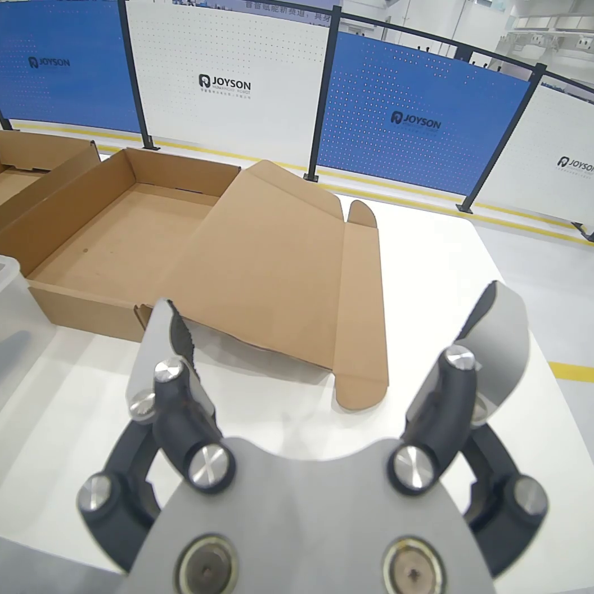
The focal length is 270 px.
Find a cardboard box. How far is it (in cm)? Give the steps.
Pixel: (263, 260)
Edge pixels: (37, 206), (383, 307)
Apparent size = sqrt((383 - 37)^2 + (307 - 206)^2) = 360 px
Physical size: about 48.6 cm
Distance from the camera = focal length * physical size / apparent size = 270 * 48.6 / 360 = 36.5 cm
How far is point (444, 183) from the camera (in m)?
2.43
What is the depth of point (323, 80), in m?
1.95
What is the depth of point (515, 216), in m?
2.58
